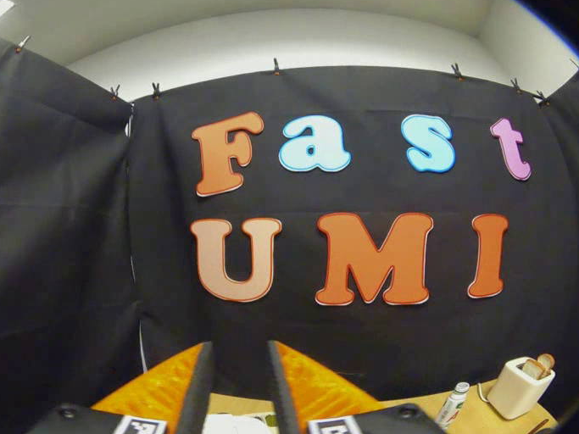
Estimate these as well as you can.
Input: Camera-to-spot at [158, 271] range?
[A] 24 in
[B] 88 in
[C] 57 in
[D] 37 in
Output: D
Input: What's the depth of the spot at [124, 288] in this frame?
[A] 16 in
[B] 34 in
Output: B
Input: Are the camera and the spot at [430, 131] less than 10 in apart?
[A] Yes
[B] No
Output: B
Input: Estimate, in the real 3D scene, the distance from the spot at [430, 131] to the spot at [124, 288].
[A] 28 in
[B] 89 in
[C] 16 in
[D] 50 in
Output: D
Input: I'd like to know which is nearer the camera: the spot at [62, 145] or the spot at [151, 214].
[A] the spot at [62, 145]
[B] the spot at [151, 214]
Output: A
